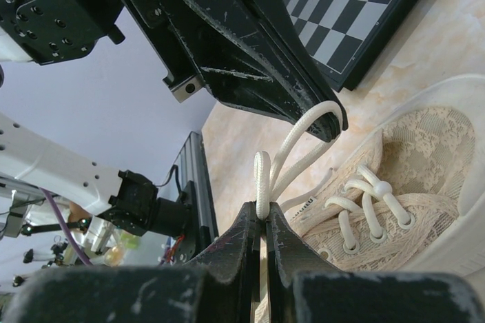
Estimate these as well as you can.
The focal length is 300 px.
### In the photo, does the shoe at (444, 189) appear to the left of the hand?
No.

